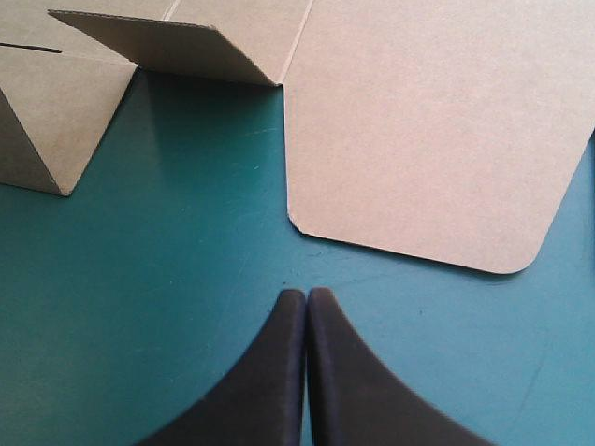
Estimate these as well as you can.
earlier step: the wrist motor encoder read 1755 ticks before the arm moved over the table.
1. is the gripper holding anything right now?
no, there's nothing visible between its fingers.
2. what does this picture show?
a dark two-fingered gripper is over a blue-green surface, with an unfolded piece of brown cardboard lying at the top.
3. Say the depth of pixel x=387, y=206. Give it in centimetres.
Depth: 24.4 cm.
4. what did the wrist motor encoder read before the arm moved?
1755 ticks
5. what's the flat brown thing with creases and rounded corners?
it's a piece of cardboard, looks like an unfolded box.
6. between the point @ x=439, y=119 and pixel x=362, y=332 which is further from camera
The point @ x=439, y=119 sits farther back.
